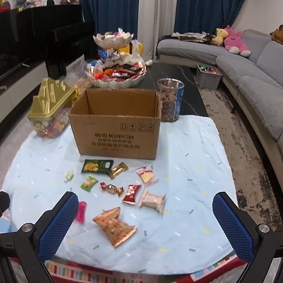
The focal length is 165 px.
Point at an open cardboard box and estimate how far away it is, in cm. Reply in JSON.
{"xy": [117, 125], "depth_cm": 39.2}
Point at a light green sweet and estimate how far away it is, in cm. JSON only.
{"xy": [88, 183], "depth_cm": 40.0}
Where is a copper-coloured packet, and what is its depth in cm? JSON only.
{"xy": [115, 225], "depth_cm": 30.5}
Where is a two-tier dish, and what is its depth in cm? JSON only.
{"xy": [117, 71], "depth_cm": 66.2}
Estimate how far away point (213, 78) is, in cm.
164.8
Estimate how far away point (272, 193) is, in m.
0.80
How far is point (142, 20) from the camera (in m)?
2.05
